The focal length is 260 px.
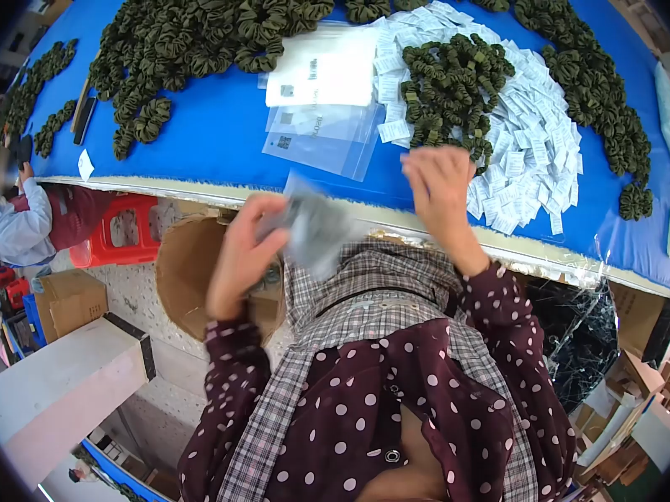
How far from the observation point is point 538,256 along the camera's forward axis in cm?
38.3

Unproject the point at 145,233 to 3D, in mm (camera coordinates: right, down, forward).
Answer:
(-1087, -95, 1177)

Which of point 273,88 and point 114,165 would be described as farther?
point 114,165

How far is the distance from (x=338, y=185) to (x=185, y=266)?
748mm

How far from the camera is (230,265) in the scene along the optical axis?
1.013ft

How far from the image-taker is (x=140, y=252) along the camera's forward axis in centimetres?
107.1

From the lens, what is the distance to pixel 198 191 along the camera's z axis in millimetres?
424

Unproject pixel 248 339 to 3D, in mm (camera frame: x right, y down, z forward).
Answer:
(-133, 136, 363)

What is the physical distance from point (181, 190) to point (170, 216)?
0.966m

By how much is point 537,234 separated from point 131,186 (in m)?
0.859

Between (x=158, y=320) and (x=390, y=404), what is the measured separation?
5.157 feet

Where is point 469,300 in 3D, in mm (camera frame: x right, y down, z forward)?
(209, 78, 356)

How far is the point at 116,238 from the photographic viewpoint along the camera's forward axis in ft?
3.978

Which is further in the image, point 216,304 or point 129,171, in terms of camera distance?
point 129,171

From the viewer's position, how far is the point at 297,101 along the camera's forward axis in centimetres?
38.3

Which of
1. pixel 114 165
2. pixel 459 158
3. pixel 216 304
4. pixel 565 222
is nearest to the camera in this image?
pixel 459 158

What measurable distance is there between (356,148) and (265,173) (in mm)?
158

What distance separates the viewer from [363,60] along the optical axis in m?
0.347

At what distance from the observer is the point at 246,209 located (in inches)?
11.84

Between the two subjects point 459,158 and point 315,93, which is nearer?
point 459,158

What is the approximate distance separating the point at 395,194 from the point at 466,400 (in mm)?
314

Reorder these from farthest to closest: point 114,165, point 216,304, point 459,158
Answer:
point 114,165 → point 216,304 → point 459,158

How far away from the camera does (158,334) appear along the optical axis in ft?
4.122
